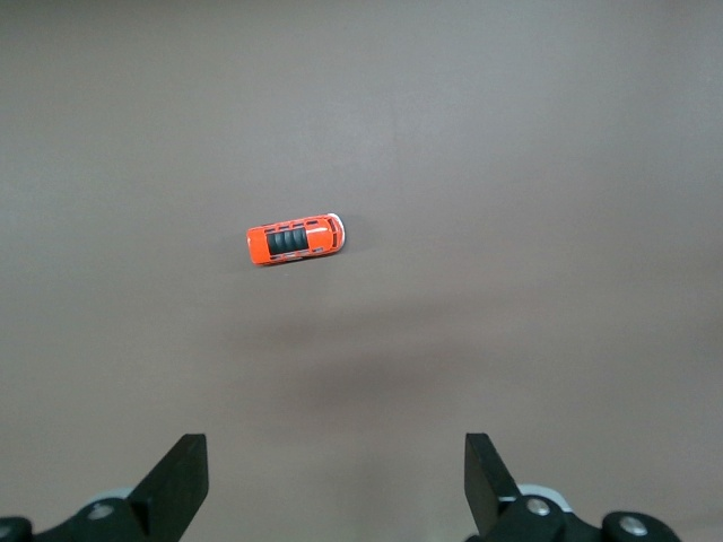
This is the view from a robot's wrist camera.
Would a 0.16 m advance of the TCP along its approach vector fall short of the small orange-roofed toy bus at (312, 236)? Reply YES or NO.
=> YES
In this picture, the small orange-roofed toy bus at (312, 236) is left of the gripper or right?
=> Left, as far as I can tell.
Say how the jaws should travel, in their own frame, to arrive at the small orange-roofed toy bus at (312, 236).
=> You'd move 0.057 m to the left, 0.077 m up and 0.398 m forward.
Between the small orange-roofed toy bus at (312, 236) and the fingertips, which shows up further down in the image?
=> In the image, the fingertips appear further down.
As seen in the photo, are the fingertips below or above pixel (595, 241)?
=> In the photo, the fingertips are below pixel (595, 241).
